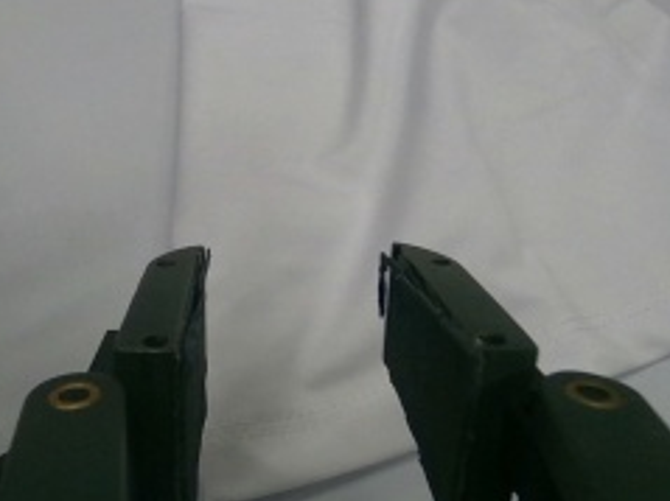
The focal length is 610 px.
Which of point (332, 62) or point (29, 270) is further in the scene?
point (332, 62)

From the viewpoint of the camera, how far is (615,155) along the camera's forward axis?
19.7cm

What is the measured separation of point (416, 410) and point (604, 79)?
0.540 feet

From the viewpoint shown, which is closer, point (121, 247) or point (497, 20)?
point (121, 247)

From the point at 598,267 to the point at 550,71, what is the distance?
0.077m

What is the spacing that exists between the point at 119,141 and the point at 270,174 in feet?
0.156

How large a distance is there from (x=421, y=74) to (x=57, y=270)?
0.432ft

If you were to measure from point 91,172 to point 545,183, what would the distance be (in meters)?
0.132

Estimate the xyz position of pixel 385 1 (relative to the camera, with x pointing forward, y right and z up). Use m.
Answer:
(0.228, 0.017, 0.091)

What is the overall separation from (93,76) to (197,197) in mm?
62

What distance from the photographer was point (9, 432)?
0.127m

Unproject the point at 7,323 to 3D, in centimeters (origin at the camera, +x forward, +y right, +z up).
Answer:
(14.1, -8.2, -1.8)

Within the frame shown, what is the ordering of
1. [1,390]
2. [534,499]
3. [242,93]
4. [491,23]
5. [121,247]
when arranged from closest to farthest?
1. [534,499]
2. [1,390]
3. [121,247]
4. [242,93]
5. [491,23]

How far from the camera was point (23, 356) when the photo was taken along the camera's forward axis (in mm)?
137

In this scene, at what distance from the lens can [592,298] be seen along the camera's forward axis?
6.60 inches

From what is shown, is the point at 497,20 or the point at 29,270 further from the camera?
the point at 497,20

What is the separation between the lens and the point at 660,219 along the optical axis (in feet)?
0.607

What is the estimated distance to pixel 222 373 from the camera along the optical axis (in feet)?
0.467

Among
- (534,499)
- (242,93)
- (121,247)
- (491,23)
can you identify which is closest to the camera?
(534,499)

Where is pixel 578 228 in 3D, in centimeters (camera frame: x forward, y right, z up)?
(18.0, 6.6, 0.6)

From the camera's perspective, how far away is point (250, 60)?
20.4cm

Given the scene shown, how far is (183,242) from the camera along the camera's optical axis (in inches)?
6.35

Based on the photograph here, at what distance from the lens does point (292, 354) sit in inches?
5.82
